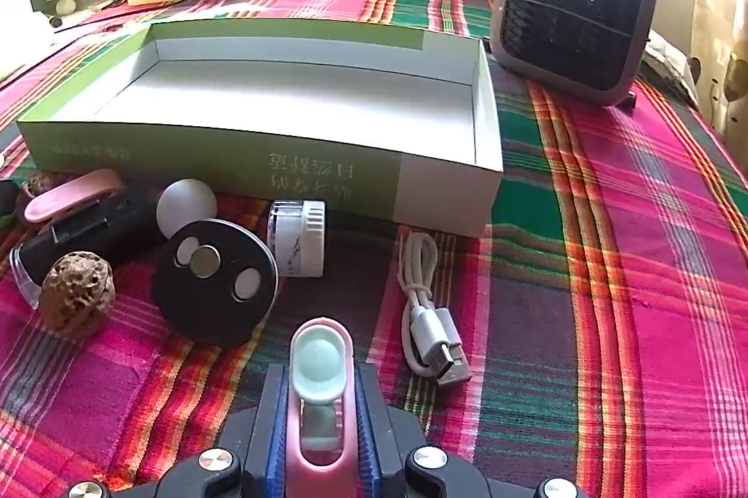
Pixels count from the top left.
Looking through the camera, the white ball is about 15.6 centimetres away.
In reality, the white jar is 1.9 centimetres wide.
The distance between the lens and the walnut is 12.7 centimetres.
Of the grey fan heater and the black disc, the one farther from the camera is the grey fan heater.
